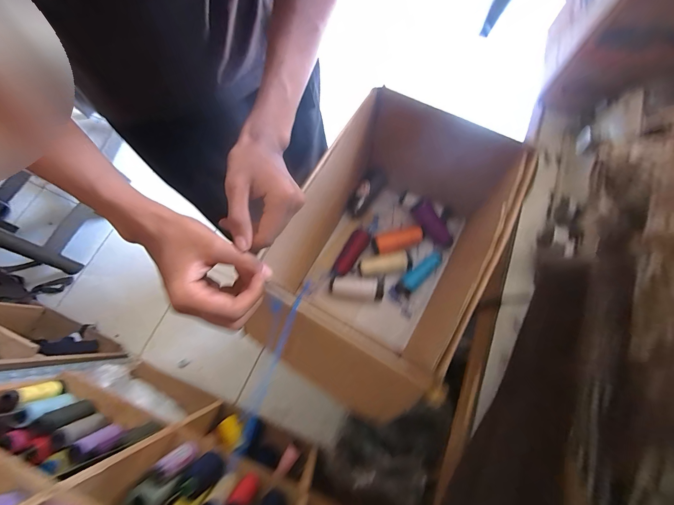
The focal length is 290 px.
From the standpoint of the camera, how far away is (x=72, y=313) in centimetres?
109.7

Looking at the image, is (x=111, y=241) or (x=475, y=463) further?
(x=111, y=241)

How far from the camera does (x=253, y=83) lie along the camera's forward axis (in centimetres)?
41.7

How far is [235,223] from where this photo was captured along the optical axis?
262 mm

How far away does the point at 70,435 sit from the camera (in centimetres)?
59.8

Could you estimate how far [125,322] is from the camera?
112.3cm

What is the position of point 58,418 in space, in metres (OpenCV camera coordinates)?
(-0.597, 0.357, 0.631)

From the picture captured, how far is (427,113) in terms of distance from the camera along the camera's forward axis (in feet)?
1.555

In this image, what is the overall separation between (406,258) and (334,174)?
25.1 cm

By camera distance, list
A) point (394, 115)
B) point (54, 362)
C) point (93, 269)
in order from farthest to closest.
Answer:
point (93, 269) > point (54, 362) > point (394, 115)

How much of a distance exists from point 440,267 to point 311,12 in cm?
51.3

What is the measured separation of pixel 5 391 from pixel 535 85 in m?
2.119

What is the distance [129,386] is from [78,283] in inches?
20.91

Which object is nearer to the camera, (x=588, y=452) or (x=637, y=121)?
(x=588, y=452)

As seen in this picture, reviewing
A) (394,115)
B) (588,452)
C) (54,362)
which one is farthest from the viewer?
(54,362)

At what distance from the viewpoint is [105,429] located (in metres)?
0.633

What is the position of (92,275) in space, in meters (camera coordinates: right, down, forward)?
(-0.974, 0.090, 1.172)

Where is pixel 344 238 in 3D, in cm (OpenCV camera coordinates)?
(1.8, -3.1, 65.9)

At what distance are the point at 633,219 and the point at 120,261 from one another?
1.478 meters

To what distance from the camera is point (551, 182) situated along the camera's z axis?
469 mm

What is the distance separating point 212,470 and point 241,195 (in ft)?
2.233

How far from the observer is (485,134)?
461 millimetres

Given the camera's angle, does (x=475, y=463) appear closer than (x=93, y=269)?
Yes
